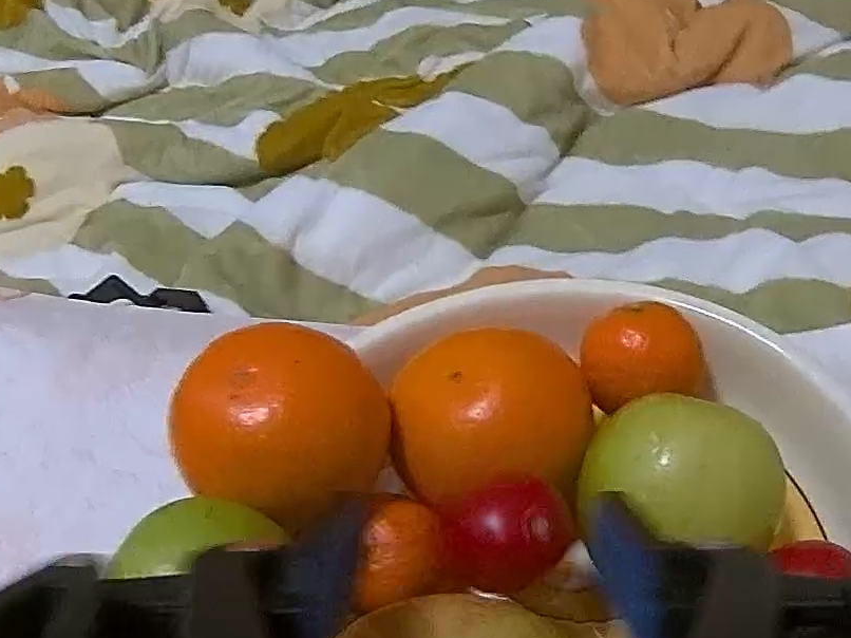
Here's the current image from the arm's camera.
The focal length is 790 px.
In the camera view, which way is the red fruit at (x=506, y=535) from the cream bowl at (x=833, y=413): left or right?
a) left b) right

a) left

Moving the tangerine toward the red fruit at (x=506, y=535): is that a move to the left or to the right in this view?
a) right b) left

b) left

Compared with 2.9 in, is the red fruit at (x=506, y=535) narrower?
a) No b) Yes

b) Yes

Judging by the photo, is the tangerine more to the left or more to the right than the small orange at (x=405, y=556)?
a) left b) right

b) right

